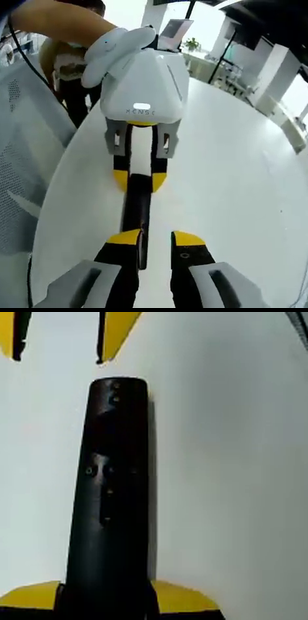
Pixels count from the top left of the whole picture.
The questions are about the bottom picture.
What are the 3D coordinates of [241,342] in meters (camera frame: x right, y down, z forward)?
(0.080, -0.105, 0.218)

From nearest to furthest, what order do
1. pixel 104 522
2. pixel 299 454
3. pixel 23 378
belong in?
pixel 104 522 → pixel 299 454 → pixel 23 378

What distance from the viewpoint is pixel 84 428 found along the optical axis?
157mm

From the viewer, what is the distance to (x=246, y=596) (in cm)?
13.1

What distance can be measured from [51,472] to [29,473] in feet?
0.048

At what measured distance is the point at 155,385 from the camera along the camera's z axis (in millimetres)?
191

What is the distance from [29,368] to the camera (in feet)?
0.649

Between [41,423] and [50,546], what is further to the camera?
[41,423]

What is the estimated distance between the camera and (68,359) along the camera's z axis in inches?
7.98

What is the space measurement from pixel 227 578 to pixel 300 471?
0.275 feet

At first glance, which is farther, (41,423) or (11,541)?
(41,423)

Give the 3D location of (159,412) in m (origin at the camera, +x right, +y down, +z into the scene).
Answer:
(0.004, -0.035, 0.181)

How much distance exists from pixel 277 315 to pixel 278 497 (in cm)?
20.6

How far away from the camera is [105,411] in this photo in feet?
0.509

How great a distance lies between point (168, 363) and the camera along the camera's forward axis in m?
0.202

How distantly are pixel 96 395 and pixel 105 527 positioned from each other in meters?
0.080

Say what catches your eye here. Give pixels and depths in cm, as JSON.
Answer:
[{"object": "black remote", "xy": [105, 502], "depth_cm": 13.5}]

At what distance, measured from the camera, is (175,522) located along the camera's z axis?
14.9cm
